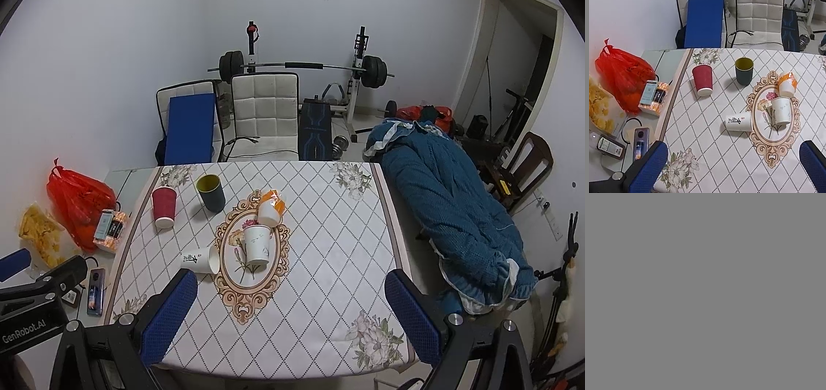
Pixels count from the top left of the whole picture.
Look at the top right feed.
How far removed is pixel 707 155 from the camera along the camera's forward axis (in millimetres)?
530

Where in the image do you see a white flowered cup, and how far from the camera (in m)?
(781, 110), 0.500 m

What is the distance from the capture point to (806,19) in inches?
71.83

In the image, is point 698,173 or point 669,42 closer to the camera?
point 698,173

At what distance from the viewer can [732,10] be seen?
213.3 centimetres

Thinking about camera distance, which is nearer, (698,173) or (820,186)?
(820,186)

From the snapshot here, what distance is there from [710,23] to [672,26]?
31.6cm

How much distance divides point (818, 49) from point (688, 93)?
5.961 feet

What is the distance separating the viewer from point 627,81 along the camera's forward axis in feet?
2.03

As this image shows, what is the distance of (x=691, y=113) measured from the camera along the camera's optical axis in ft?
2.06

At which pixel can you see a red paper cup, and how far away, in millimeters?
(703, 80), 621 millimeters

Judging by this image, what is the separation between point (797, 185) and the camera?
404 millimetres

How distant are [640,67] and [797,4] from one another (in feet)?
7.48

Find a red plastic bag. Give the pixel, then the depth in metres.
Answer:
(620, 74), 0.594 metres

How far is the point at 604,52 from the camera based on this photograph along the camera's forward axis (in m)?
0.52

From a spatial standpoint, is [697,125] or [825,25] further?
[825,25]

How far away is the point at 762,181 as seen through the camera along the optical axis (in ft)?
1.45

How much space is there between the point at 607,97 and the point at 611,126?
0.414ft

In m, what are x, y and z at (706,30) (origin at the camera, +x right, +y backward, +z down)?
(-0.018, -1.166, -0.506)

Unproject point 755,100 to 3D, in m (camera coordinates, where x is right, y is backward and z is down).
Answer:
(0.187, -0.604, 0.016)

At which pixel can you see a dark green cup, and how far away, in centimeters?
(744, 70), 56.0 centimeters

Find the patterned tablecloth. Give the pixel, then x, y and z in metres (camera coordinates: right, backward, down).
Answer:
[823,126], at (0.436, -0.484, 0.118)

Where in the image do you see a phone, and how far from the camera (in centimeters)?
(640, 143), 58.2 centimeters
